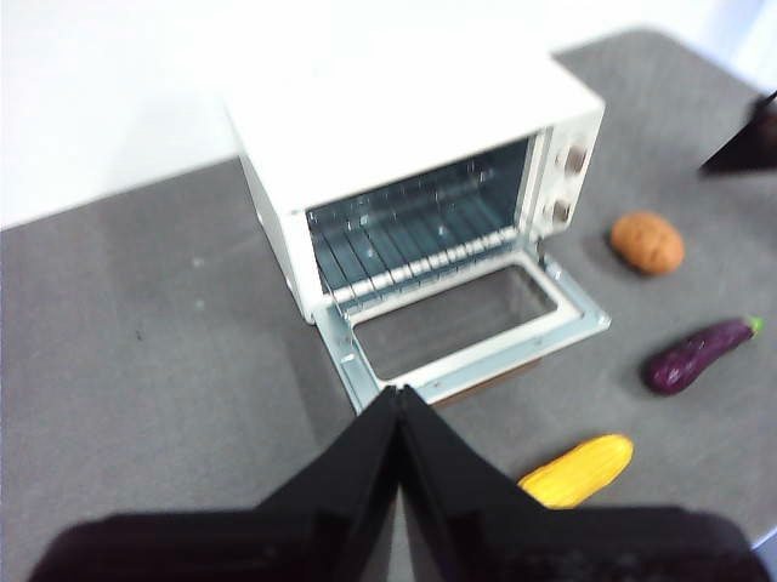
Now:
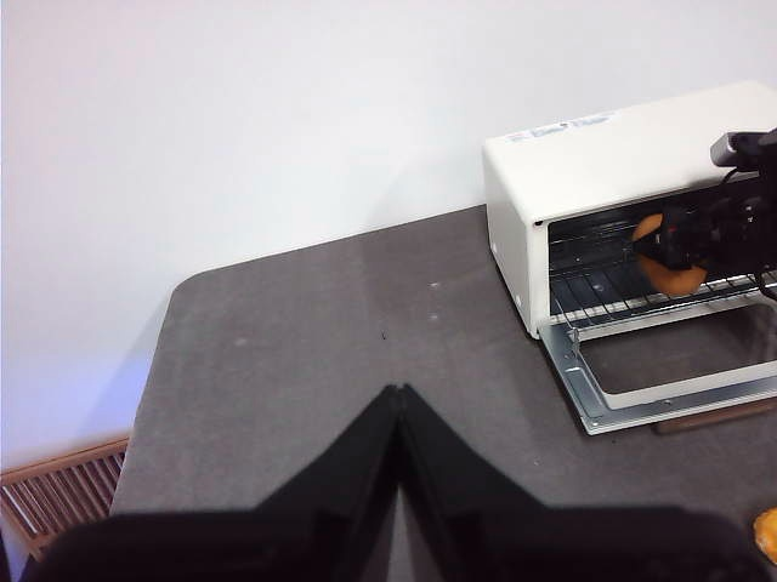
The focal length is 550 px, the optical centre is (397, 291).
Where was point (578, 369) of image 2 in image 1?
[353, 357]
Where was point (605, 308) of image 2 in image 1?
[372, 283]
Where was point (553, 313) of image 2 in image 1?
[324, 292]
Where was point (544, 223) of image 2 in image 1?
[300, 212]
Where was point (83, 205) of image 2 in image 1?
out of view
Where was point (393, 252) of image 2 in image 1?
[144, 223]
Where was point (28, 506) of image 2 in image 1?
out of view
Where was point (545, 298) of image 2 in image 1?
[314, 283]
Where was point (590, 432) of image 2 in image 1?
hidden
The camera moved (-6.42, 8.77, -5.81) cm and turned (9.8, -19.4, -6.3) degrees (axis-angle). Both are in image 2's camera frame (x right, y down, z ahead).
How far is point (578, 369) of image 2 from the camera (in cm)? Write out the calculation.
Match in image 1: (353, 357)
Lens distortion: small
Without the rotation = (353, 357) rotated by (-9.8, 19.4, 6.3) degrees = (531, 465)
Shift in y = 465 − 369 = 96 px
Pixels from centre = 465 − 291 = 174 px
Depth = (focal length × move down − pixels from centre × move ahead) ÷ shift = (550 × 8.77 − 174 × (-5.81)) ÷ 96 = (4823.5 − (-1010.94)) ÷ 96 = 5834.44 ÷ 96 = 60.8 cm
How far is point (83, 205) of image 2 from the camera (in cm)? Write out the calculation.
Match in image 1: out of view, so can't triangulate
Depth ≈ 87.6 cm
